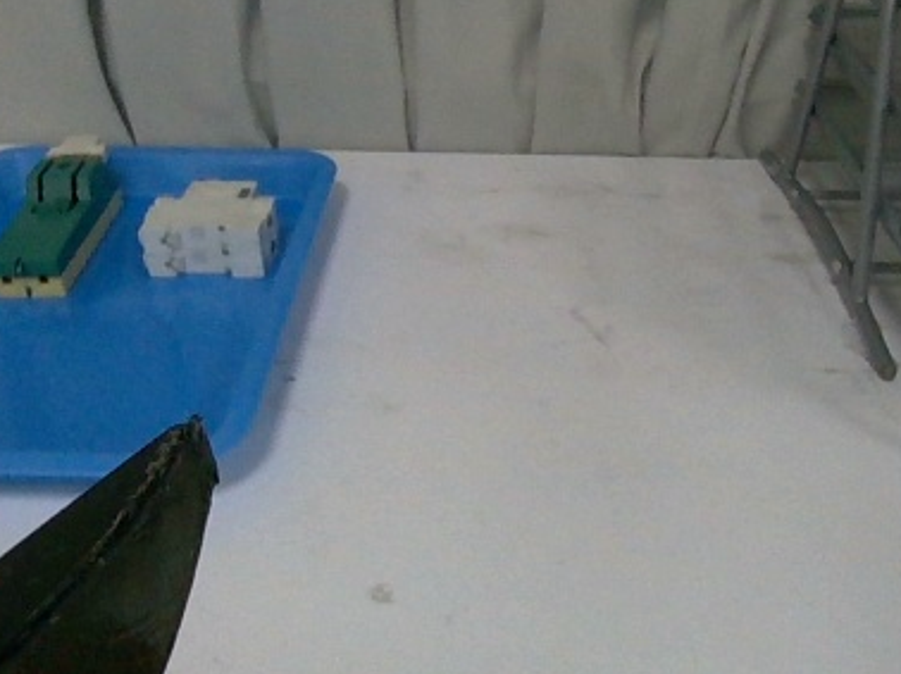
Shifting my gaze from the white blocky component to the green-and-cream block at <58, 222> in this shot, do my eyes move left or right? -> left
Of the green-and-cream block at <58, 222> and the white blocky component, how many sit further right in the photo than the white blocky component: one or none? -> none
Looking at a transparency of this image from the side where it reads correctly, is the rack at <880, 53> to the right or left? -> right
